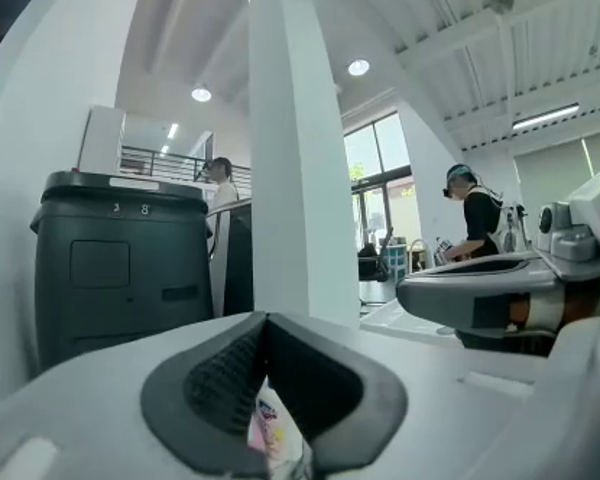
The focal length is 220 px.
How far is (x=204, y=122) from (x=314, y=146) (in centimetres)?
564.9

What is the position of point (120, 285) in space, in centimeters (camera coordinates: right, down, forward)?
(-44.9, 13.2, 44.7)

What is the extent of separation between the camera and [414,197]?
16.224 ft

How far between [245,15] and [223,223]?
428.5cm

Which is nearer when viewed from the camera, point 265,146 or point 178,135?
point 265,146

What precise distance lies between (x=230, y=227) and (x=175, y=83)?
536.8cm

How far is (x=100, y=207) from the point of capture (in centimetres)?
41.4

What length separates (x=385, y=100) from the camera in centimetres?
491.5

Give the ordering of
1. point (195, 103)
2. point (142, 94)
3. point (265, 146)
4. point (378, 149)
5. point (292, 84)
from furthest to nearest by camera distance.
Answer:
point (378, 149), point (195, 103), point (142, 94), point (265, 146), point (292, 84)

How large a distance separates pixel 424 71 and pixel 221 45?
3849 mm

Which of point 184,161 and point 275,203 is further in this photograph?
point 184,161

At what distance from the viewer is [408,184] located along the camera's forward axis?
197.11 inches

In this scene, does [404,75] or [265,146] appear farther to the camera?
[404,75]

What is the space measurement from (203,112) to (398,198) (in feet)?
17.637

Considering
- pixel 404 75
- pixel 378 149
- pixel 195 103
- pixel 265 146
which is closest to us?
pixel 265 146

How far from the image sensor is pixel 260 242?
2.044 feet

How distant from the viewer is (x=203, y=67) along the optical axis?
3.623m

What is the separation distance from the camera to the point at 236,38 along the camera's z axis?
121.93 inches

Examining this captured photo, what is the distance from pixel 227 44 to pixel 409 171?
4.952 meters

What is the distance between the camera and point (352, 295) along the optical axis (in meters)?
0.602

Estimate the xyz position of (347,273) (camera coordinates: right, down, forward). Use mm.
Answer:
(127, 91, 591)

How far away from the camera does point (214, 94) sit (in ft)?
15.021

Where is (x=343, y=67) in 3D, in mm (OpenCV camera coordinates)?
(1046, -3549, 3776)
